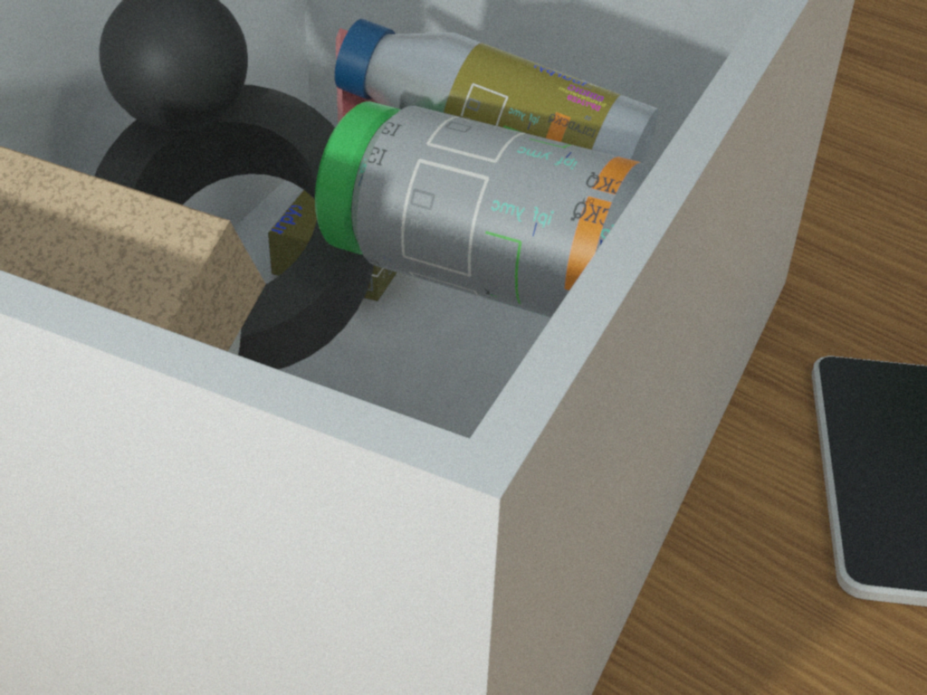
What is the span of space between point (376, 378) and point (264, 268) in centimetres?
10.7

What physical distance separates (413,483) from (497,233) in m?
0.169

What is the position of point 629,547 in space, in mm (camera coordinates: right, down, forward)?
(60, 73, 466)

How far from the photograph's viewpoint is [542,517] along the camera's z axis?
315 mm

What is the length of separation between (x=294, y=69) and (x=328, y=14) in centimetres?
3.7

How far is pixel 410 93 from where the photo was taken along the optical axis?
0.501 meters

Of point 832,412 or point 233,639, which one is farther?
point 832,412

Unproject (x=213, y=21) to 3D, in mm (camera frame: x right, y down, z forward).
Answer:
(-94, -123, 481)

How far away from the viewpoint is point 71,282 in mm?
365

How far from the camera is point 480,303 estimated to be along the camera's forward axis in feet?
2.183

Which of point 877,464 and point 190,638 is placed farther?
point 877,464

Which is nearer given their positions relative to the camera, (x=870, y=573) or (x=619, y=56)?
(x=870, y=573)

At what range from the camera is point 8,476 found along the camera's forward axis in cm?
35.9

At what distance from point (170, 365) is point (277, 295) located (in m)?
0.199

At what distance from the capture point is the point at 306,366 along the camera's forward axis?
2.050 ft

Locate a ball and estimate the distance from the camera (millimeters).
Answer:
[174,61], 473 millimeters

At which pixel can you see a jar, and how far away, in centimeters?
(469,203), 43.7 centimeters

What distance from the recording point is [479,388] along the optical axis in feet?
2.022

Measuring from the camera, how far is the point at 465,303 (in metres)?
0.665
